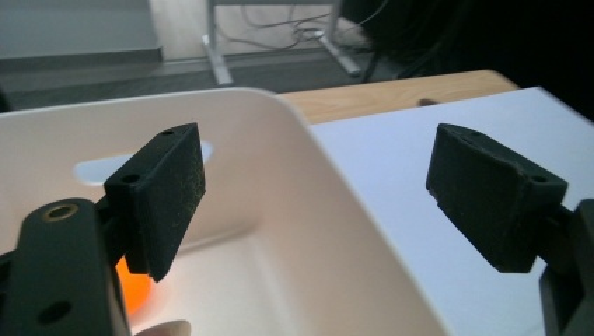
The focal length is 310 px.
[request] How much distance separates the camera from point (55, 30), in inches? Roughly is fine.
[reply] Approx. 55 inches.
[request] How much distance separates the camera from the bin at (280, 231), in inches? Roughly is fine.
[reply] Approx. 10 inches.
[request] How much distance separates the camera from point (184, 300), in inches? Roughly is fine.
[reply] Approx. 9 inches.
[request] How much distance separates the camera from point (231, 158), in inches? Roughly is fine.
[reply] Approx. 9 inches.
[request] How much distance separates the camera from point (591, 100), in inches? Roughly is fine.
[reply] Approx. 42 inches.
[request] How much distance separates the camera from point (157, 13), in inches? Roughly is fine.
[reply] Approx. 80 inches.
